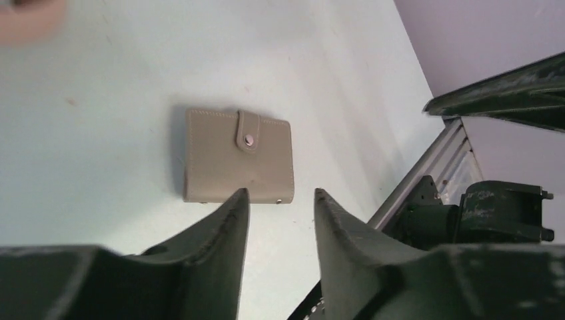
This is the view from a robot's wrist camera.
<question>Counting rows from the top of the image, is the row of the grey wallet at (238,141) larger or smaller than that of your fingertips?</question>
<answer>smaller</answer>
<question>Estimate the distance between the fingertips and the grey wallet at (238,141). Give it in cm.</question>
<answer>11</answer>
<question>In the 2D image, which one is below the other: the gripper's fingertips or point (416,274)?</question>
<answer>point (416,274)</answer>
